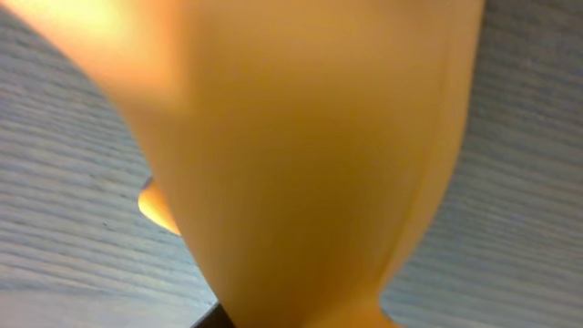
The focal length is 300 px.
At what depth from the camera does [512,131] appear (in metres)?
0.096

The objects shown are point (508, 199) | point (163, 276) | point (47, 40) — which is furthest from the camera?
point (163, 276)

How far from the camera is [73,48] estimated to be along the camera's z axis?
0.086 m

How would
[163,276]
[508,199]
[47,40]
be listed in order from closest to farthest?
[47,40], [508,199], [163,276]

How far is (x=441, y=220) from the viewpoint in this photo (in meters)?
0.112

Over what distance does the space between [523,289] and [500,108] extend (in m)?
0.088

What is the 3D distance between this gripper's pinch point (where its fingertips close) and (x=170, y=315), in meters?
0.082

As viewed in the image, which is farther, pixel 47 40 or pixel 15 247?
pixel 15 247

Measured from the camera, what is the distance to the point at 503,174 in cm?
10.3

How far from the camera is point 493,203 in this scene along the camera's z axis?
10.9cm

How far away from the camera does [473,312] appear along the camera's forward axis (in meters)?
0.135

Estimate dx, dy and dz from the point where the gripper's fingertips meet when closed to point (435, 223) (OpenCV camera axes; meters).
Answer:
(0.055, -0.011, 0.017)

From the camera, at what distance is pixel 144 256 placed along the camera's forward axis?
0.403ft

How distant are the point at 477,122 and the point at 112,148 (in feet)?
0.401

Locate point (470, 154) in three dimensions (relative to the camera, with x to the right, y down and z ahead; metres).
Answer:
(0.060, -0.003, 0.100)

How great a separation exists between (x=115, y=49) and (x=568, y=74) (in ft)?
0.439

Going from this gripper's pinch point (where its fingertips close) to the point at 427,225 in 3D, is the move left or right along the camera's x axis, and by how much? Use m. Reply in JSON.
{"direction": "right", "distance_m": 0.052}

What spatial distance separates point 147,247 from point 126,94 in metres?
0.064

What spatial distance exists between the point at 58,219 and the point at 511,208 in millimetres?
174

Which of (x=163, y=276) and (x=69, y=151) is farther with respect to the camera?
(x=163, y=276)

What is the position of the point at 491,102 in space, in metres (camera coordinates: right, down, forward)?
(0.062, -0.019, 0.092)

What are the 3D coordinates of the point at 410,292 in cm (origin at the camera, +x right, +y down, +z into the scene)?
(5.1, 5.7, 13.0)

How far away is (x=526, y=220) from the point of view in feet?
0.367

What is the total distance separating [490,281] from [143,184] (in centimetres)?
14.7

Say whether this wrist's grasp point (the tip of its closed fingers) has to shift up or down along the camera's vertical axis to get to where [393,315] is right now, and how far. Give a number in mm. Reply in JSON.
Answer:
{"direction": "down", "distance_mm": 37}

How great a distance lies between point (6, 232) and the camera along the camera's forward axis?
0.389ft

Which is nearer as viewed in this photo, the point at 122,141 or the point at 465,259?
the point at 122,141
